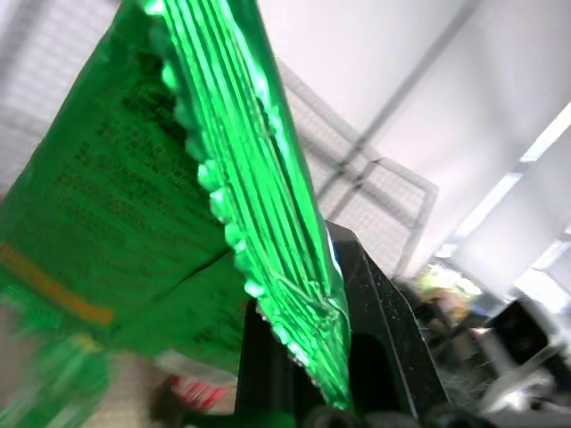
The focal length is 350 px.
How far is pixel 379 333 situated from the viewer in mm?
61

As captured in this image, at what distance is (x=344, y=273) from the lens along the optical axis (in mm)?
73

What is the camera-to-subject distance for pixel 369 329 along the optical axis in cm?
6.2

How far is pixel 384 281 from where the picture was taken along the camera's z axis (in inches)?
2.92

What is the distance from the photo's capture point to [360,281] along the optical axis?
0.07 metres

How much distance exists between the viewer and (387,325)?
0.06 meters
